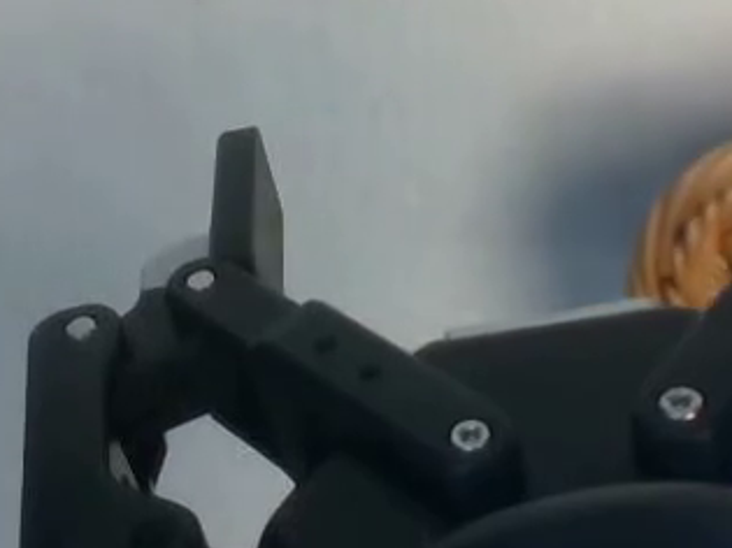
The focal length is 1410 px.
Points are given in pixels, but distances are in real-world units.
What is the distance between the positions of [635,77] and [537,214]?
48 millimetres

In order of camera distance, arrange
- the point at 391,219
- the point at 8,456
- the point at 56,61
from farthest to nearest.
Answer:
the point at 8,456 → the point at 391,219 → the point at 56,61

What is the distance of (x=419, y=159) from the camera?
39.3 cm

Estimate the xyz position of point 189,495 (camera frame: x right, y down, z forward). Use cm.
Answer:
(-5.8, 7.2, 45.8)

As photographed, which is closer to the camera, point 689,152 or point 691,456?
point 691,456

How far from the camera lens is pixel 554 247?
40.8cm

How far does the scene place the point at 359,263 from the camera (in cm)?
41.1

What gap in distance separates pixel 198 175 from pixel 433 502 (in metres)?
0.269

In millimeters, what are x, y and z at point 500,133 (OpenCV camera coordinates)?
(37, -39, 389)

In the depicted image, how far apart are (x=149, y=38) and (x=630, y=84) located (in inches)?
5.07

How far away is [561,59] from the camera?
1.240 feet

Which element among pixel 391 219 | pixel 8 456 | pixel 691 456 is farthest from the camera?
pixel 8 456

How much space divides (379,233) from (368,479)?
264 mm

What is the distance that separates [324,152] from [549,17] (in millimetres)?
71

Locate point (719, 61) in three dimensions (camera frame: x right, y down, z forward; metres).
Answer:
(0.093, -0.056, 0.378)

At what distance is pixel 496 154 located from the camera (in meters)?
0.392

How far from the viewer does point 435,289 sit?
41.6cm

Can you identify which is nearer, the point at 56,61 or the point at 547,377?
the point at 547,377

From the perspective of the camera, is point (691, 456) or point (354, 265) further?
point (354, 265)

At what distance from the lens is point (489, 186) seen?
39.8 centimetres

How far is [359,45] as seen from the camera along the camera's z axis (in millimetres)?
375

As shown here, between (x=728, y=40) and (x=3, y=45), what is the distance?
0.626 ft

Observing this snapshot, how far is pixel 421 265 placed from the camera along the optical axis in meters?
0.411
